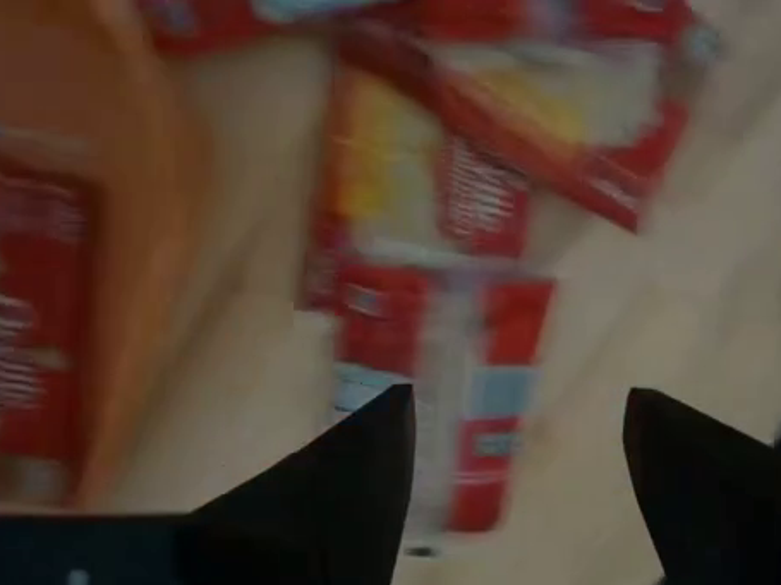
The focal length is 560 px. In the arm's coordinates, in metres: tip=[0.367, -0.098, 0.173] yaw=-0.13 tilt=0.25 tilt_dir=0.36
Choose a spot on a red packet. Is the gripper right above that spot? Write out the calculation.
Red packet: pixel (9, 215)
Spot straight below the gripper: (422, 279)
Offset right in the image ≈ -0.167 m
Offset up in the image ≈ 0.033 m
Image right, in the arm's axes = (cos(yaw), sin(yaw)) = (cos(-0.13), sin(-0.13)) = (0.992, -0.130)
Image up, in the arm's axes = (-sin(yaw), cos(yaw)) = (0.130, 0.992)
Move = offset right × image right + offset up × image up = -0.167 × (0.992, -0.130) + 0.033 × (0.130, 0.992) = (-0.161, 0.054) m
Target = tip + move = (0.367, -0.098) + (-0.161, 0.054) = (0.206, -0.044) m
Distance to move = √((-0.161)² + 0.054²) = 0.170 m
Lined up (within 0.02 m)? 0.170 ≥ 0.02, so no
